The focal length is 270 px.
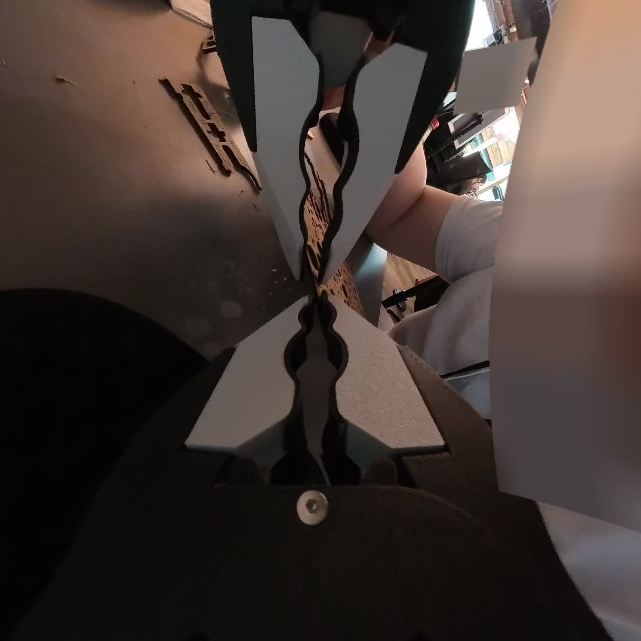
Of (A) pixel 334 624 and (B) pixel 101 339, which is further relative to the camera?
(B) pixel 101 339

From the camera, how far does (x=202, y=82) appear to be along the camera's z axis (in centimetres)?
21.2

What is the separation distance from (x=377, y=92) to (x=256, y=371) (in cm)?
11.6

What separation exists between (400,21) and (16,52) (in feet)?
0.530

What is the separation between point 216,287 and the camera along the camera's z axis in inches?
6.25

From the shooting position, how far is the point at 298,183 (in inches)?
4.70

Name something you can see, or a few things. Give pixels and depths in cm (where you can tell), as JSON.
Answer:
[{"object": "sheet", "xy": [313, 215]}, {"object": "grey table", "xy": [104, 173], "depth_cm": 12.9}]

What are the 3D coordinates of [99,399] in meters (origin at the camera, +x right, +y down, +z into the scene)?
(-0.073, 0.026, 0.088)

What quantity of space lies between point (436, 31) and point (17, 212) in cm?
16.7

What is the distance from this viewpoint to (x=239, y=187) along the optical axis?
0.677 feet

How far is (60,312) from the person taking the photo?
0.292 ft

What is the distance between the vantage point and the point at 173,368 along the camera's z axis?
0.365 feet

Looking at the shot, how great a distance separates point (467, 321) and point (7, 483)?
344 mm

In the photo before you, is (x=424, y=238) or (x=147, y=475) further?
(x=424, y=238)

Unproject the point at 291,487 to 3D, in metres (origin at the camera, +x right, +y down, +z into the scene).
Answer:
(-0.006, 0.033, 0.053)

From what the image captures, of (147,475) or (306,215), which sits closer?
(147,475)

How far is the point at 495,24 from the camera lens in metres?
4.319

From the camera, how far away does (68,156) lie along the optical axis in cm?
11.9
